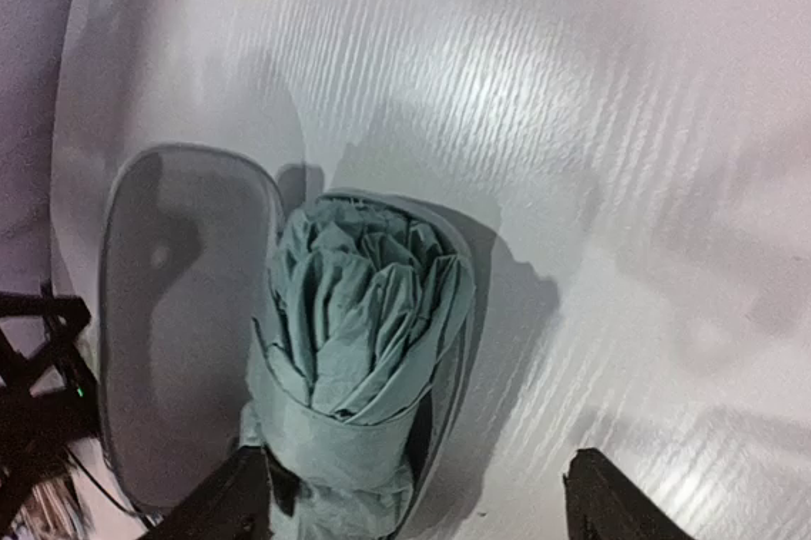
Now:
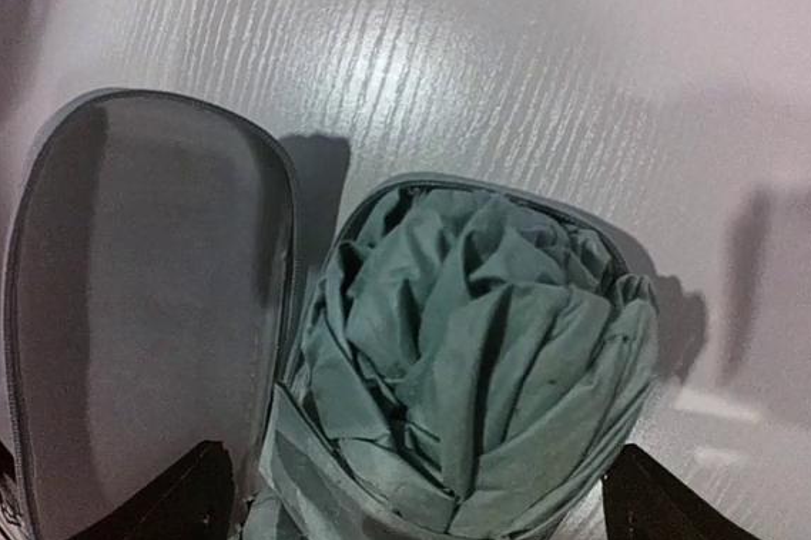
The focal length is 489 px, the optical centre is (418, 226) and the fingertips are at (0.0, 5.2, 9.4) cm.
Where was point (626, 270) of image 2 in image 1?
[454, 251]
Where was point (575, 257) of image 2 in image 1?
[391, 239]
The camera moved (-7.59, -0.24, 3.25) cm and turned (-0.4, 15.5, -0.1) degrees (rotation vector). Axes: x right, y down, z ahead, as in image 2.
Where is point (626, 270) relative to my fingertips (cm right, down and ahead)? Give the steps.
Same point in image 1: (454, 251)
Lens distortion: small
Corrected for the turn = (454, 251) rotated by (0.4, -15.5, 0.1) degrees = (320, 248)
Parallax in x = 320 - 626 = -306 px
Pixels from centre = 320 - 418 = -98 px
Depth = (focal length × move right - pixels from centre × move ahead) / parallax = (489 × (-7.59) - (-98) × 3.25) / (-306) = (-3711.51 - (-318.5)) / (-306) = -3393.01 / (-306) = 11.1 cm
Right of the camera ≈ 5.0 cm
Down from the camera ≈ 1.1 cm
From the fingertips = (right, down, depth) - fingertips = (5.0, 1.1, 11.1) - (0.0, 5.2, 9.4) = (5.0, -4.1, 1.7) cm
If I closed now, would that point be between the fingertips? no
